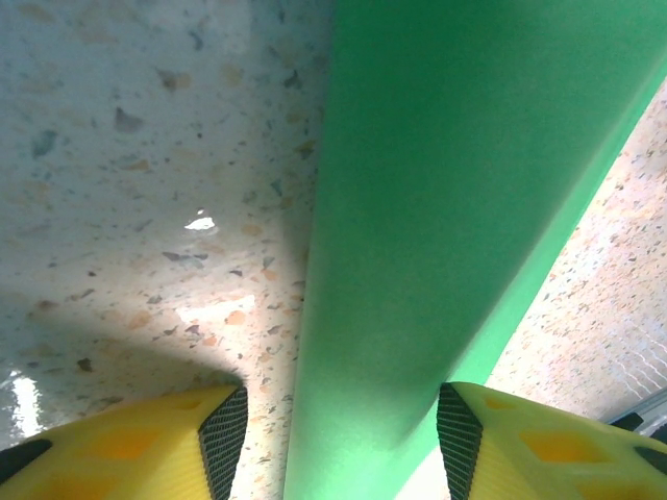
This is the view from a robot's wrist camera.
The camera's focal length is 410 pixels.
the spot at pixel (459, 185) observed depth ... 6.9 centimeters
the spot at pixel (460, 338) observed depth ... 9.9 centimeters
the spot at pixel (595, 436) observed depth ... 6.4 centimeters
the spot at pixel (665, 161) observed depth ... 11.0 centimeters
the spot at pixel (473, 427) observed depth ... 7.0 centimeters
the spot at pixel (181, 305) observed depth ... 6.8 centimeters
